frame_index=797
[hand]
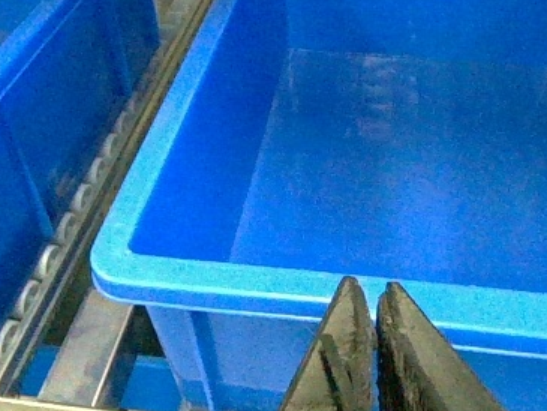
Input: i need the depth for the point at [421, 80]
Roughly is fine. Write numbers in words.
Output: twenty-six inches
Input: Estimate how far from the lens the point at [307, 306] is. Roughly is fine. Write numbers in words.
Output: ten inches
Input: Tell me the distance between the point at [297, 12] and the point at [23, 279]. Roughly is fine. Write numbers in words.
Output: sixteen inches
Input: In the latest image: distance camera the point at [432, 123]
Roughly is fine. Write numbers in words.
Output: twenty-four inches
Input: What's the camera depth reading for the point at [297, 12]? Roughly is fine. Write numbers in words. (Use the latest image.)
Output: twenty-seven inches
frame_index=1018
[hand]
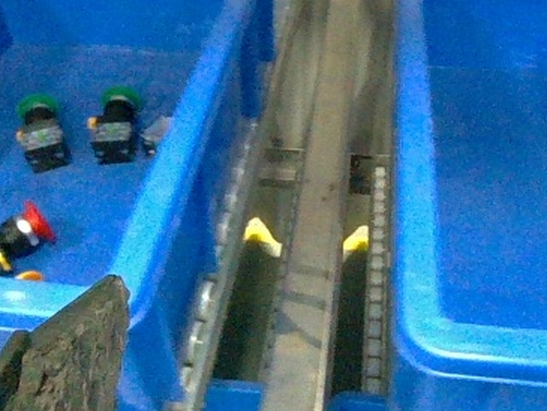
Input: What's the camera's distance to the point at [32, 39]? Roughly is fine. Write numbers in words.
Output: twenty-nine inches
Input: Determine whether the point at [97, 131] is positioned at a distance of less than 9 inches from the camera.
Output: no
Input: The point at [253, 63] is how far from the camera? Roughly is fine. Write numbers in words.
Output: twenty-one inches
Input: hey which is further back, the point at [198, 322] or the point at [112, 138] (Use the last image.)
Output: the point at [112, 138]
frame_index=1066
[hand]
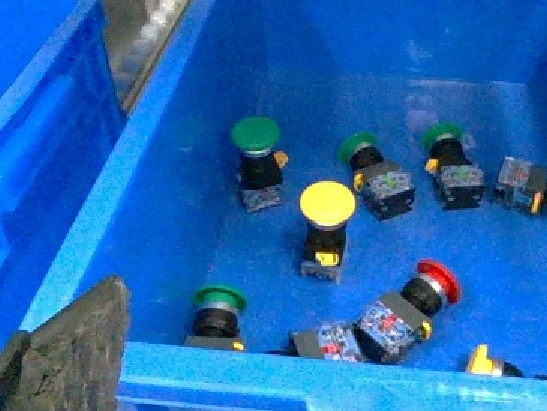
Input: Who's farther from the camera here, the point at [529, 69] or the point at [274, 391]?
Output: the point at [529, 69]
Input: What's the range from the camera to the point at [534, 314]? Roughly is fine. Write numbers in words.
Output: seventeen inches
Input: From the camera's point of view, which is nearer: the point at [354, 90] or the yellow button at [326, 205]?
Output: the yellow button at [326, 205]
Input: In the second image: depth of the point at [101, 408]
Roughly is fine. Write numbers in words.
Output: four inches
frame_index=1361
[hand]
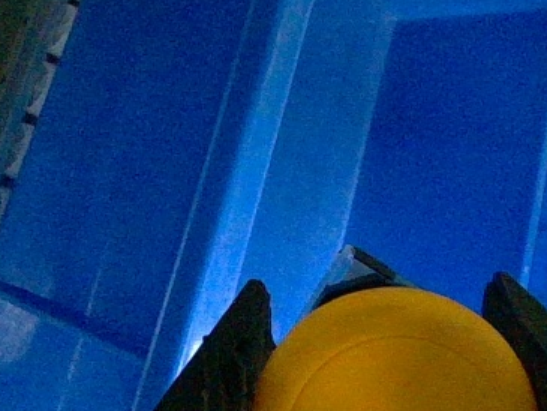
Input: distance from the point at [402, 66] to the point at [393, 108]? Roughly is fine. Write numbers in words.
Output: two inches
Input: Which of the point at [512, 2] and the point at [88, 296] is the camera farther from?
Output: the point at [512, 2]
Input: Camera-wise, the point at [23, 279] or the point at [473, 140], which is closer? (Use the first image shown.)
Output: the point at [23, 279]
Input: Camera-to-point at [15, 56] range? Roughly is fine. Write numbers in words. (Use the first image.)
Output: sixteen inches
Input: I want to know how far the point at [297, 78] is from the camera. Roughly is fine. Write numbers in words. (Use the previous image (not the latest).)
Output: twenty-seven inches
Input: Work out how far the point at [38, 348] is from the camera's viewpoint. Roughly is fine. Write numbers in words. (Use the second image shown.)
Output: three inches
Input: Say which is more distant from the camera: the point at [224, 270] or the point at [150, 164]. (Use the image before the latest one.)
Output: the point at [224, 270]
